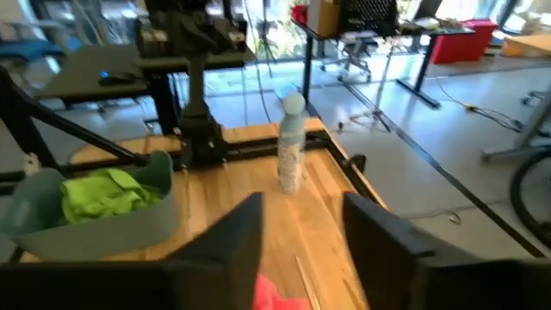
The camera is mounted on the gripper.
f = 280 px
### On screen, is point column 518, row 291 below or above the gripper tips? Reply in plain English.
Point column 518, row 291 appears below the gripper tips in the photo.

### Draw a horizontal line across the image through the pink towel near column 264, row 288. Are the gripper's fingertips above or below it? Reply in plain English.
In the image, the gripper's fingertips are above the pink towel near column 264, row 288.

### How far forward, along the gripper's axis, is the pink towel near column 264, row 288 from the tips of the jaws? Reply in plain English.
The pink towel near column 264, row 288 lies ahead of the gripper tips, along the gripper axis, by 8.5 inches.

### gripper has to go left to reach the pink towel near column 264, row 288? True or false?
true

